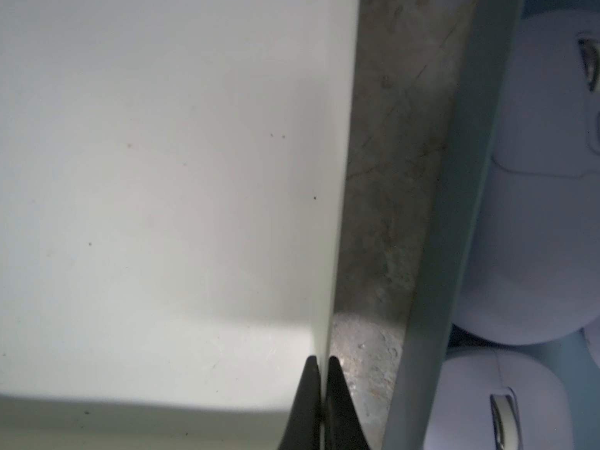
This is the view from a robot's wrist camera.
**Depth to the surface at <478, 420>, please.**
approximately 9.1 cm

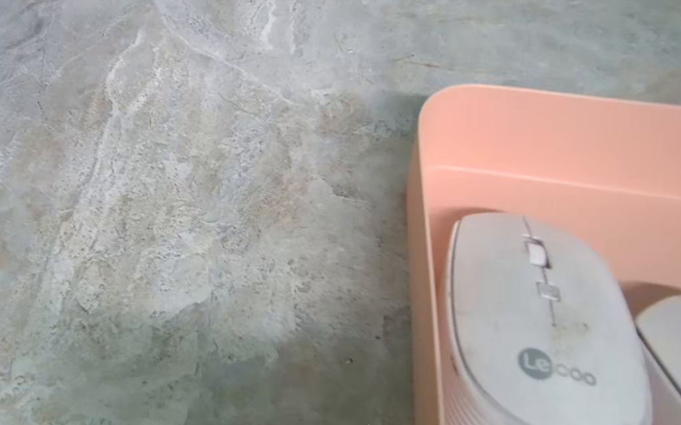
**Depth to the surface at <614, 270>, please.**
approximately 21.2 cm

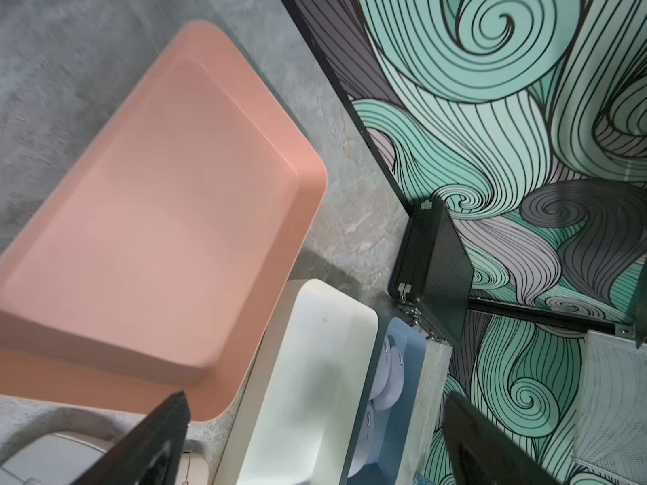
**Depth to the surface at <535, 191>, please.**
approximately 47.1 cm

